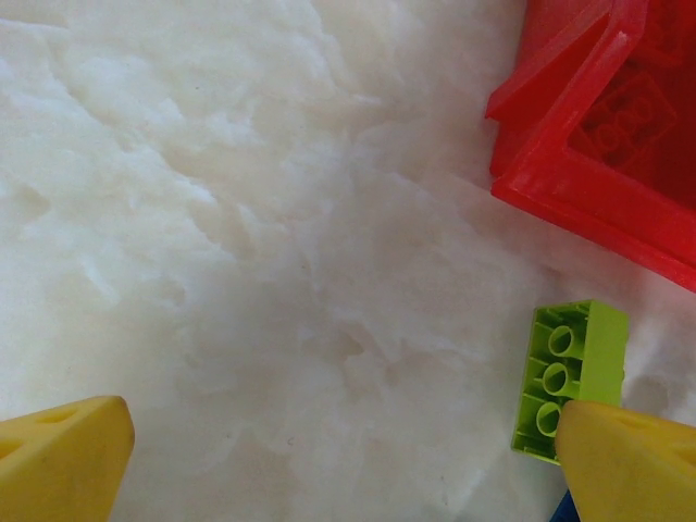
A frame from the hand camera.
**Would packing the yellow-green lego at pixel x=566, y=371 away shrink the tally of items left of the gripper in the camera's view?**
No

**From the camera's view, which side of the gripper, right or left, is the same side the yellow-green lego at pixel x=566, y=371 is on?**
Right

